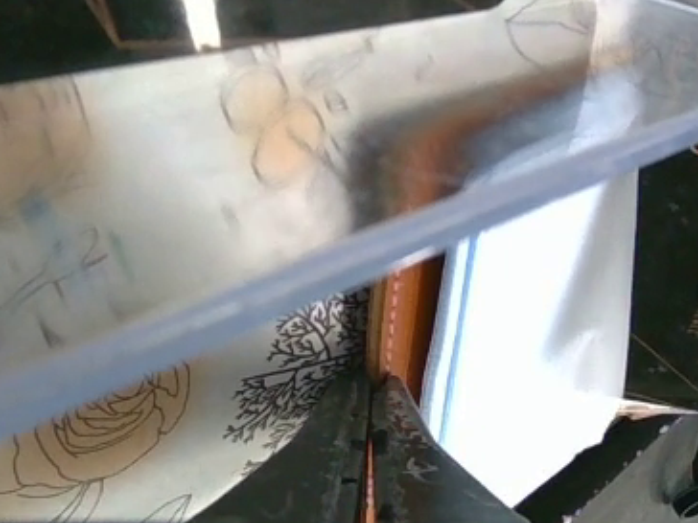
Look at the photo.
In this photo, does the spot at pixel (x=371, y=10) lie less than 9 cm from the point the shot was taken from? Return a boolean.
=> True
whats closer to the camera the spot at pixel (x=279, y=198) or the spot at pixel (x=365, y=299)
=> The spot at pixel (x=279, y=198).
Which is closest to the camera between the spot at pixel (x=319, y=493) and the spot at pixel (x=127, y=433)?
=> The spot at pixel (x=319, y=493).
The spot at pixel (x=213, y=451) is how far from the camera in cm?
=> 13.4 cm.
From where this photo was taken, how far away is the spot at pixel (x=277, y=361) in cm?
=> 13.5 cm.
The spot at pixel (x=319, y=493) and the spot at pixel (x=277, y=361): distance in cm?
=> 4.7 cm.
